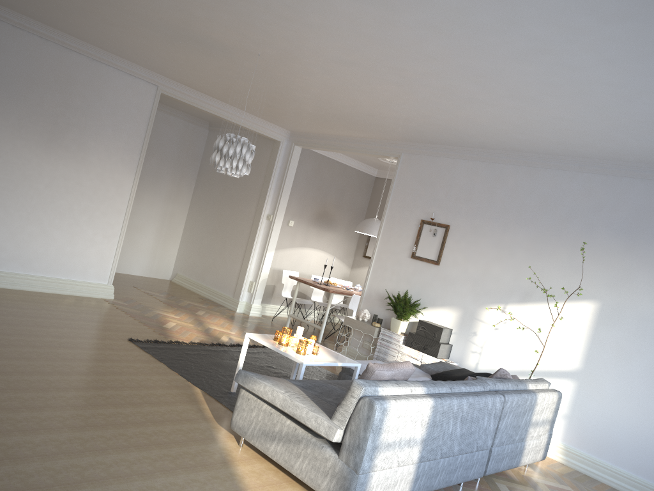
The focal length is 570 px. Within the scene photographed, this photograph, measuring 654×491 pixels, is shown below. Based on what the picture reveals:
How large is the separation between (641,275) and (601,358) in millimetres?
815

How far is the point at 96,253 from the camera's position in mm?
6782

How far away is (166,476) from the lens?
9.81 ft

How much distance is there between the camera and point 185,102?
7189 millimetres

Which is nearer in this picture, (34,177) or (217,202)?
(34,177)

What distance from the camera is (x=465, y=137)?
581cm

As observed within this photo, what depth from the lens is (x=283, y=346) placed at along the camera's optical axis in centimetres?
451

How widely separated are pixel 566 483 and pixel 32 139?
20.1ft

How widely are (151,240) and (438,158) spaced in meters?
5.15

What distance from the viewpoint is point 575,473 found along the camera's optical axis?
4949mm

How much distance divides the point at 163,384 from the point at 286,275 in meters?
4.29

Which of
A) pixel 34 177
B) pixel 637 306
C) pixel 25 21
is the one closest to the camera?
pixel 637 306

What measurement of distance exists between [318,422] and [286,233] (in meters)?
5.91

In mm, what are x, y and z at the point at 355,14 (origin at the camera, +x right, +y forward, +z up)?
(173, 3442, 1458)

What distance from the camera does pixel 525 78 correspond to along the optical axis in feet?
12.3

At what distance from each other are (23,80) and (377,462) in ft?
17.4

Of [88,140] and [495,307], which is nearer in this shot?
[495,307]

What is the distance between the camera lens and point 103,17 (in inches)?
196

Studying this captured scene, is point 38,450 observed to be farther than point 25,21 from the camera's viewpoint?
No

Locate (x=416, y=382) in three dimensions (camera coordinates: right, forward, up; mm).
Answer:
(534, 3397, -768)

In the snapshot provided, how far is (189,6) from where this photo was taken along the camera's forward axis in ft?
13.4

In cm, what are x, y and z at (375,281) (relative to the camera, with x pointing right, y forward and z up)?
(60, 695, -33)

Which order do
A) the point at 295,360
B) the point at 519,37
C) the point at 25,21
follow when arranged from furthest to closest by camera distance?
the point at 25,21 > the point at 295,360 > the point at 519,37
